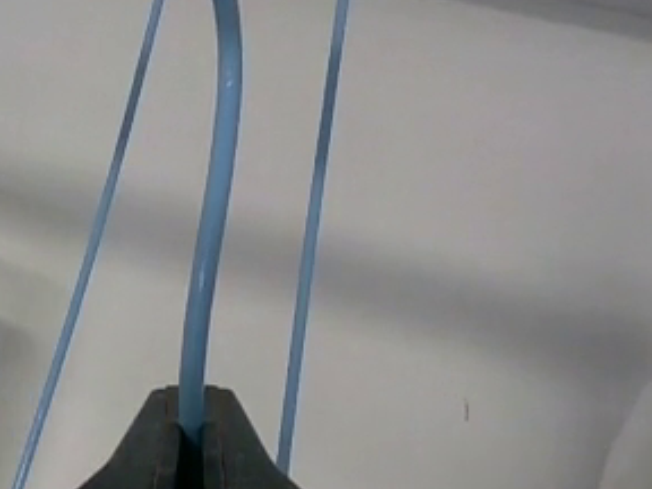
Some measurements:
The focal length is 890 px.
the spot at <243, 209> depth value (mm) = 615
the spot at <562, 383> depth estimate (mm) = 572
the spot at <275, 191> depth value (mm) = 620
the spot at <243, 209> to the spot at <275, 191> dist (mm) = 25
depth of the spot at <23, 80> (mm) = 654
